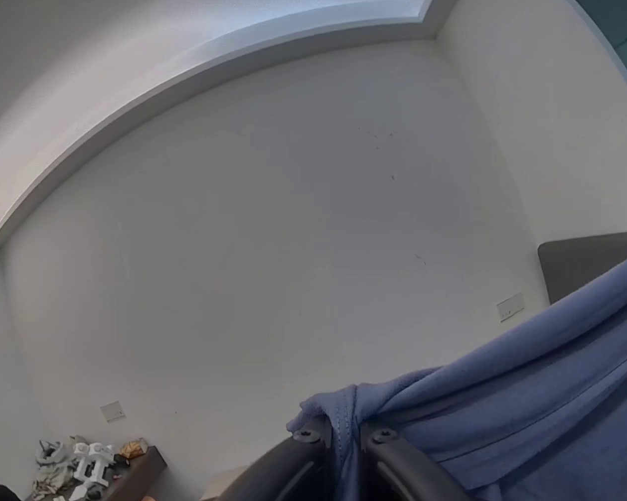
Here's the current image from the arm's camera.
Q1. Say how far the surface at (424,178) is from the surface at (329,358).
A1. approx. 0.9 meters

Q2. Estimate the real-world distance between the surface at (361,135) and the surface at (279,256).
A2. approx. 0.7 meters

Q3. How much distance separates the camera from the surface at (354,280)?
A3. approx. 1.2 meters

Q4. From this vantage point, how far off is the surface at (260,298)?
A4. approx. 1.2 meters

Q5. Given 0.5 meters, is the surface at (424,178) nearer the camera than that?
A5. nope

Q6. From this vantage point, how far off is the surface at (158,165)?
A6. approx. 1.3 meters

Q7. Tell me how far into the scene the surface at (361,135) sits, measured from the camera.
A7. approx. 1.3 meters

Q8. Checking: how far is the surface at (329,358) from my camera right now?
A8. approx. 1.2 meters

